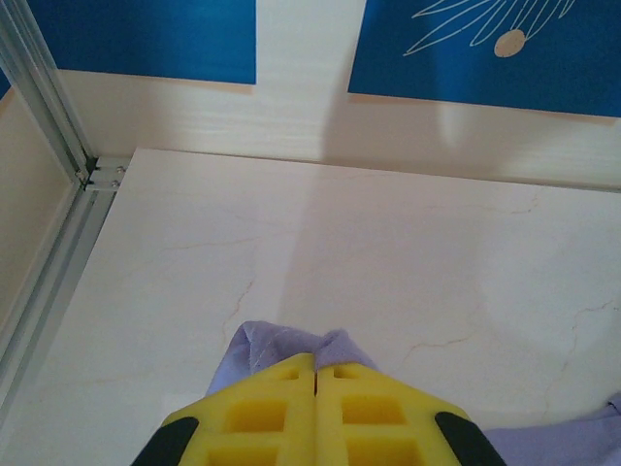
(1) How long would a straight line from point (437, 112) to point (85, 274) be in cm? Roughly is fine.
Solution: Straight line: 51 cm.
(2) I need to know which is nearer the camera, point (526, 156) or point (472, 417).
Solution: That's point (472, 417).
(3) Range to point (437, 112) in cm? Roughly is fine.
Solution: It's roughly 54 cm from the lens.
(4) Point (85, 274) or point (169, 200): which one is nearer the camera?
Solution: Point (85, 274) is closest.
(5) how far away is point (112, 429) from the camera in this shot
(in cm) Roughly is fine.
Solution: It's 36 cm away.
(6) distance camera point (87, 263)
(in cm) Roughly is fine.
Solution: Roughly 46 cm.
